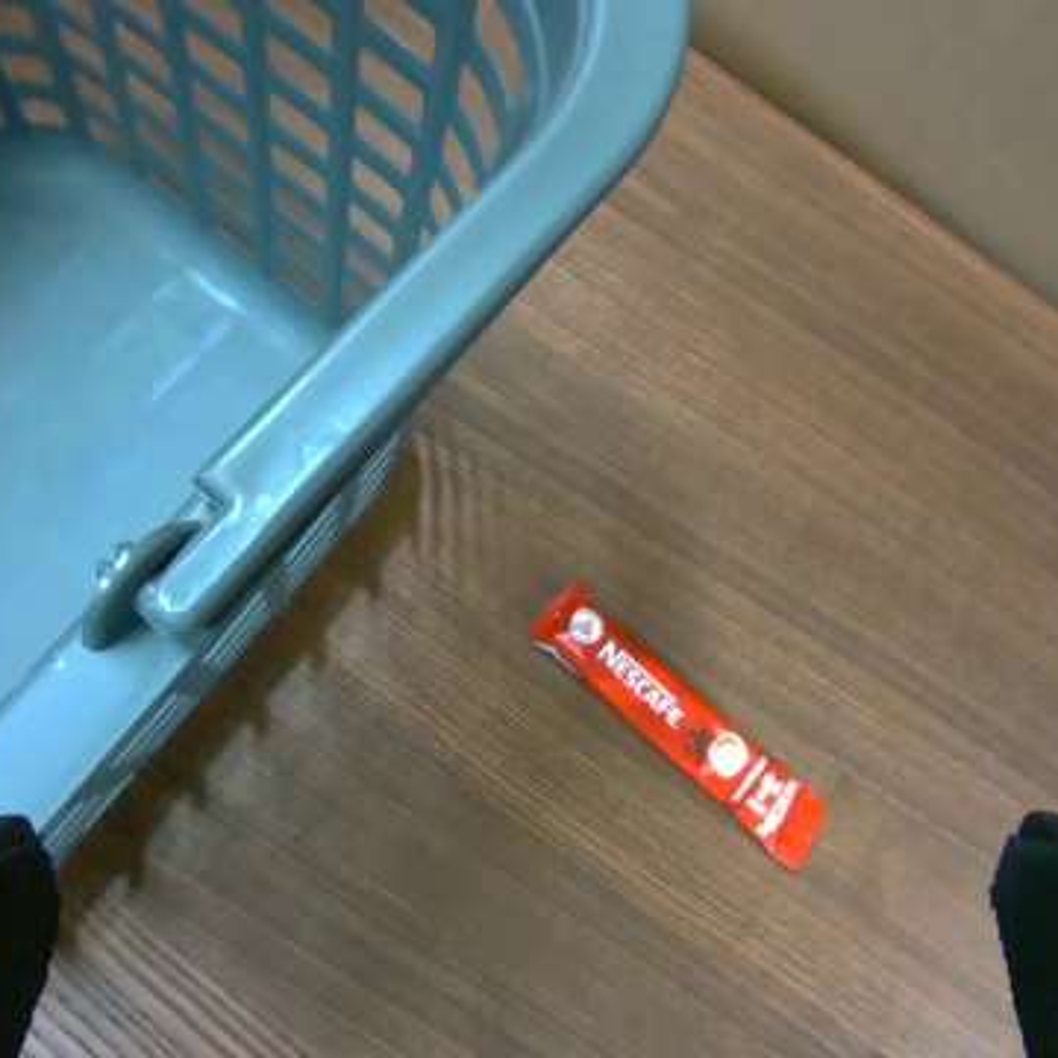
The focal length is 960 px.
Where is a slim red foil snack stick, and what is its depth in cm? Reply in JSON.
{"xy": [780, 809], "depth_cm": 42.0}
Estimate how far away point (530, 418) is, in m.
0.46
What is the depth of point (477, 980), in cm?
39.0
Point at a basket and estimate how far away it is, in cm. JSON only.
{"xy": [54, 263], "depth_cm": 41.6}
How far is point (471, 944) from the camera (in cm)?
39.3
